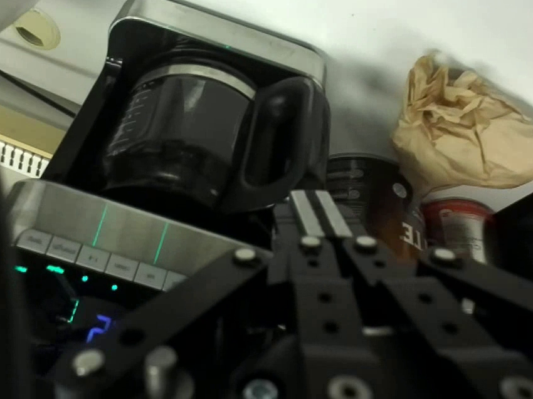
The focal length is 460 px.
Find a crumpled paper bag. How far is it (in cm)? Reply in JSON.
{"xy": [477, 130], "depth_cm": 39.6}
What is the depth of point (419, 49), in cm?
41.4
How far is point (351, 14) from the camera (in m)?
0.406
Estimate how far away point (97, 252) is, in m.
0.260
